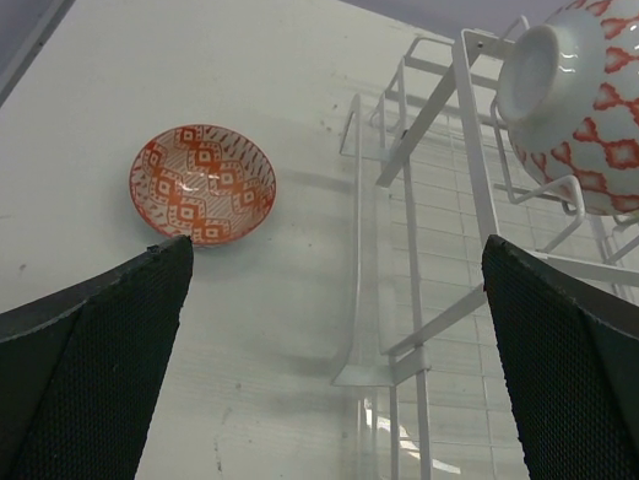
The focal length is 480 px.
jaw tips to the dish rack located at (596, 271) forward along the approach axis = 4 cm.
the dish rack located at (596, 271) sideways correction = 13 cm to the right.
